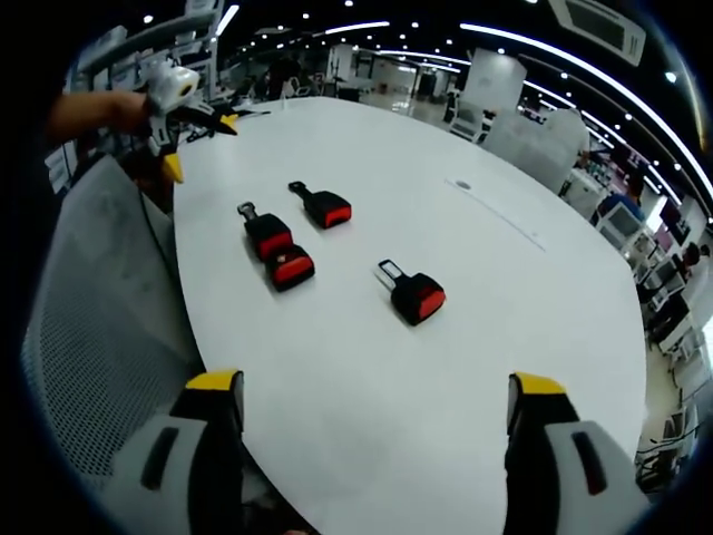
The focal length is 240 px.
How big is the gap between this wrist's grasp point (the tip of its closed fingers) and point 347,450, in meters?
0.096

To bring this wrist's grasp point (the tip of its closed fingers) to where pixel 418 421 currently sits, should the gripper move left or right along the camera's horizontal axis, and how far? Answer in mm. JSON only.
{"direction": "right", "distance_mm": 46}

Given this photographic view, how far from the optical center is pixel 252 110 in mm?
1016

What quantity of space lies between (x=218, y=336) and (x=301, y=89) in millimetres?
5109

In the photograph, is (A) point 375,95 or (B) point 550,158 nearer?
(B) point 550,158

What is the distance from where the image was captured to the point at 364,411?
0.603ft

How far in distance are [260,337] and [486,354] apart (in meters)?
0.248

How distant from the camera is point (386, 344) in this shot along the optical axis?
0.231 meters

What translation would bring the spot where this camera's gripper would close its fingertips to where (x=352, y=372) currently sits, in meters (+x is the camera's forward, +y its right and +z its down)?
(0.082, -0.015, 0.032)

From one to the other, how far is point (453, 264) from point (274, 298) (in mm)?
245

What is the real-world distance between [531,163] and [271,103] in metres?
1.658

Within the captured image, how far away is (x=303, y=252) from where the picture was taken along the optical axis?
0.264m

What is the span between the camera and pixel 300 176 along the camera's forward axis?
448 mm

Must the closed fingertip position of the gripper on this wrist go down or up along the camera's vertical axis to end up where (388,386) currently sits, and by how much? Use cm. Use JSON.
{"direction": "down", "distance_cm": 4.4}

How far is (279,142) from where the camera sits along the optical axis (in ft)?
1.992

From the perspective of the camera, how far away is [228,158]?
51.0 centimetres

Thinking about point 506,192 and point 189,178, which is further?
point 506,192

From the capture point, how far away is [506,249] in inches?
14.71

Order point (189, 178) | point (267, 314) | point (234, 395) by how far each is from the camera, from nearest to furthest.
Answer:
point (234, 395) → point (267, 314) → point (189, 178)

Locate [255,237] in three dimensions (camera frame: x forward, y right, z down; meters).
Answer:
(0.265, -0.132, -0.042)

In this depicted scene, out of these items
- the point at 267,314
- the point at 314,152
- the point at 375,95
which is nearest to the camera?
the point at 267,314

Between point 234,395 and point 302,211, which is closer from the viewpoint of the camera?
point 234,395

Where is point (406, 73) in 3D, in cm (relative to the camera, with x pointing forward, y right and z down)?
(364.4, 90.3, -427.9)

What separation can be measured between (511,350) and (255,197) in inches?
18.37

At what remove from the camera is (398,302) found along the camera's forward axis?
10.04 inches

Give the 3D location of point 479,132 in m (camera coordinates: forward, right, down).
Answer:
(2.244, 1.406, -1.709)

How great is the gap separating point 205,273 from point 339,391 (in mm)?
222
